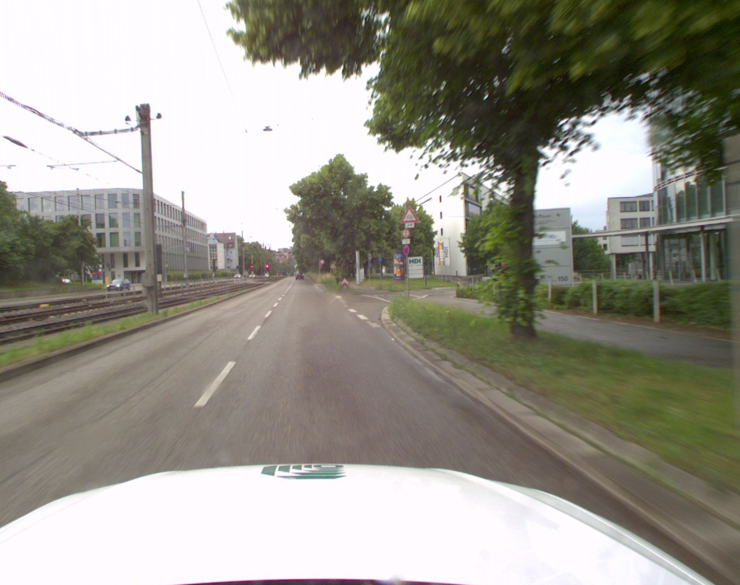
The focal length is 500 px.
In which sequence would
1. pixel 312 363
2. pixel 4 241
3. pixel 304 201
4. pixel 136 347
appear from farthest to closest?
1. pixel 4 241
2. pixel 304 201
3. pixel 136 347
4. pixel 312 363

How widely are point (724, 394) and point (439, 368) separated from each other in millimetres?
3556

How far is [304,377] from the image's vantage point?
7.47 m

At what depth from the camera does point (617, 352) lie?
8.40m

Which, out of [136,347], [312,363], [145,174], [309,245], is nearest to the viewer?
[312,363]

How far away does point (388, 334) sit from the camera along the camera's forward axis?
502 inches

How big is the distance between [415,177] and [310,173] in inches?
1255

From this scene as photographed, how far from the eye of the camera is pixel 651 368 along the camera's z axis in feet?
23.1

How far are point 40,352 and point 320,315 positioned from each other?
33.7 feet

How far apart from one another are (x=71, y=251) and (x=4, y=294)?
39.1 ft

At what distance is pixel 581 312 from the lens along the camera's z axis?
16392mm

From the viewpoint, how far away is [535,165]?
8.01 metres

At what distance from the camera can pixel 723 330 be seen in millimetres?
11404

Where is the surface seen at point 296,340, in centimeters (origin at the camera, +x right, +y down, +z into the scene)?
(-180, 110, 1172)

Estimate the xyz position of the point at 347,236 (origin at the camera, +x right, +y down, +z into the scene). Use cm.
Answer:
(-197, -419, 3804)

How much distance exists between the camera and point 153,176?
17570 mm

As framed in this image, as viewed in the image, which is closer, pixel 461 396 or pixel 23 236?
pixel 461 396

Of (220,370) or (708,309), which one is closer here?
(220,370)

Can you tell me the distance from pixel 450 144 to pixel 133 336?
9019 millimetres

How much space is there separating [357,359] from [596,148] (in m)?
4.96

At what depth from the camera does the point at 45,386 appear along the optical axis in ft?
22.0

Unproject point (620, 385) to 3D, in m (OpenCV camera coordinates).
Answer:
(2.73, 1.01, 6.17)
